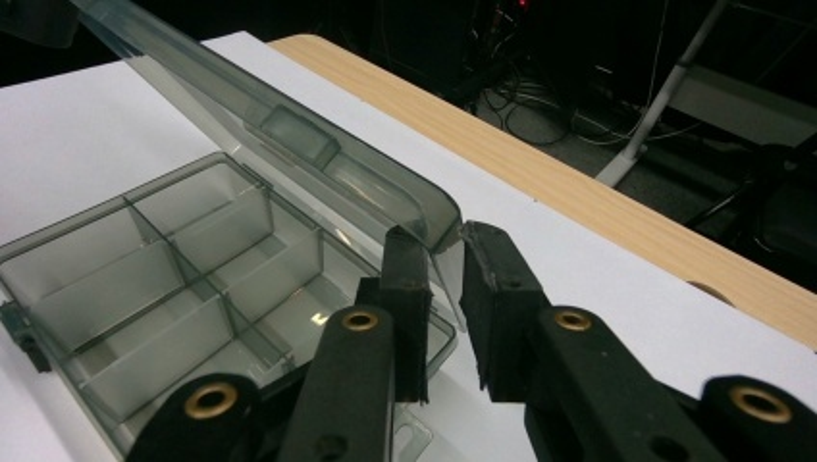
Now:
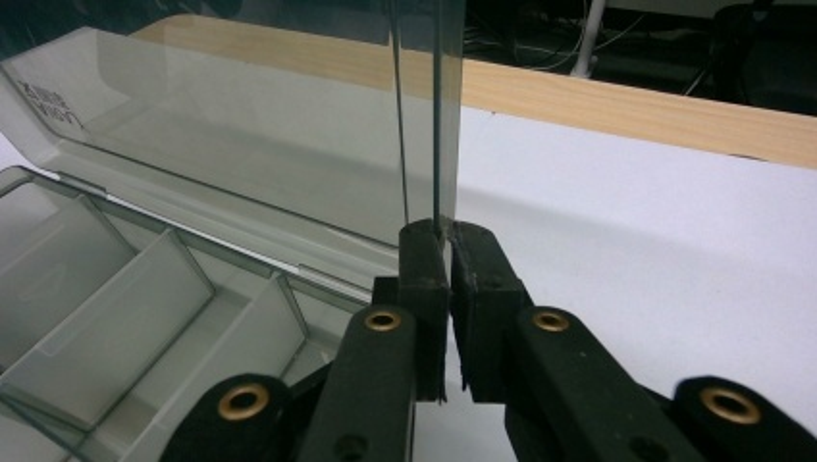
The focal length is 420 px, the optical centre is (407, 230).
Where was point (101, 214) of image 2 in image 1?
[268, 201]
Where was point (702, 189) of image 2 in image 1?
[662, 304]
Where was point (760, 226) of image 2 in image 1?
[691, 341]
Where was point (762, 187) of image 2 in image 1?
[704, 315]
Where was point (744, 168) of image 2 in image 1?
[698, 298]
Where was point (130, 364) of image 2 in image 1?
[265, 303]
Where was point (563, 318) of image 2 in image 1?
on the gripper
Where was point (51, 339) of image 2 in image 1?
[246, 277]
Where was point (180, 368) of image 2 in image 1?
[290, 315]
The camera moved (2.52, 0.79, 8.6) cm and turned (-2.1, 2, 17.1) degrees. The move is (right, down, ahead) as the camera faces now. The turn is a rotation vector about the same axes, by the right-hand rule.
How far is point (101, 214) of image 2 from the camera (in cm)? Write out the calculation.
Match in image 1: (268, 201)
Lens distortion: small
With the camera's turn undone = (268, 201) rotated by (2.1, -2, -17.1) degrees = (247, 230)
Shift in x = 247 - 101 = 146 px
Pixels from centre = 247 - 407 = -160 px
Depth = (focal length · move right - pixels from centre · move ahead) / shift = (420 · 2.52 - (-160) · 8.6) / 146 = (1058.4 - (-1376)) / 146 = 2434.4 / 146 = 16.7 cm
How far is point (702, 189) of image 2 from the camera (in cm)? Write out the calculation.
Match in image 1: (662, 304)
Lens distortion: small
With the camera's turn undone = (662, 304) rotated by (2.1, -2, -17.1) degrees = (650, 213)
Shift in x = 650 - 702 = -52 px
Pixels from centre = 650 - 407 = 243 px
Depth = (focal length · move right - pixels from centre · move ahead) / shift = (420 · 2.52 - 243 · 8.6) / (-52) = (1058.4 - 2089.8) / (-52) = -1031.4 / (-52) = 19.8 cm
